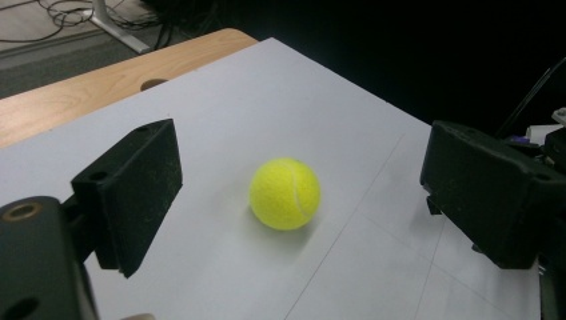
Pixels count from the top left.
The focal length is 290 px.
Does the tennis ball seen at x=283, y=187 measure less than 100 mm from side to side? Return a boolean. true
